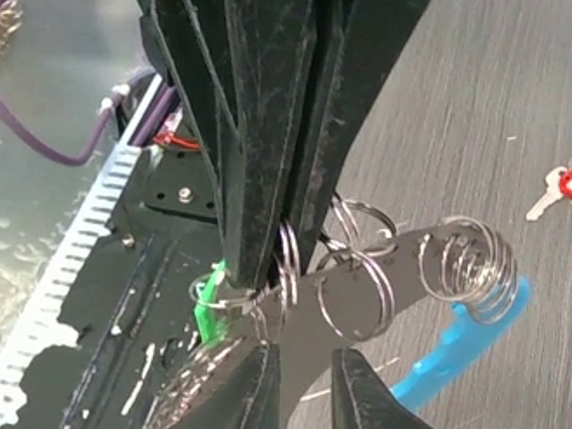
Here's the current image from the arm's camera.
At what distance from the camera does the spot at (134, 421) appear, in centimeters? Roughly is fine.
42 cm

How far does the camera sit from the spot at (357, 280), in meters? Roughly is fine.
0.17 m

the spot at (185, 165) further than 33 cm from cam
yes

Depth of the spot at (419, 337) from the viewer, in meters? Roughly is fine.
0.42 m

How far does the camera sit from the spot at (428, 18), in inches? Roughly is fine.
24 in

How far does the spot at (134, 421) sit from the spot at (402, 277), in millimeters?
301 mm

